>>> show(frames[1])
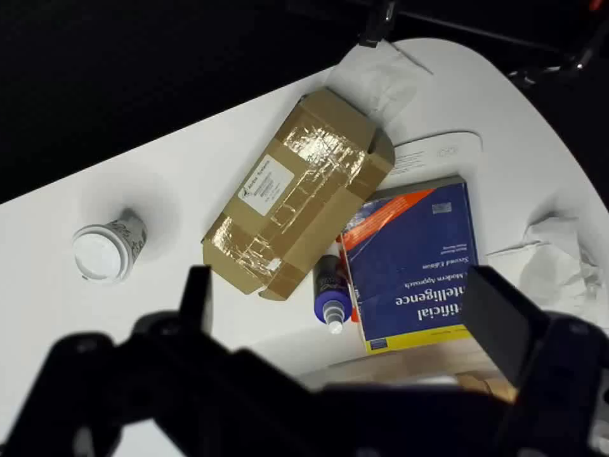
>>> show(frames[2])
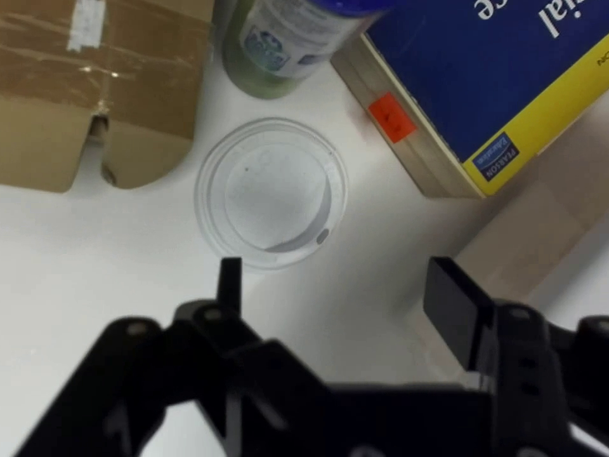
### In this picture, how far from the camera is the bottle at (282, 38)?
190 millimeters

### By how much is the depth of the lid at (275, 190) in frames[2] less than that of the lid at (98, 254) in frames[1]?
373 millimeters

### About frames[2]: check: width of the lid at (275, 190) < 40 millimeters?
No

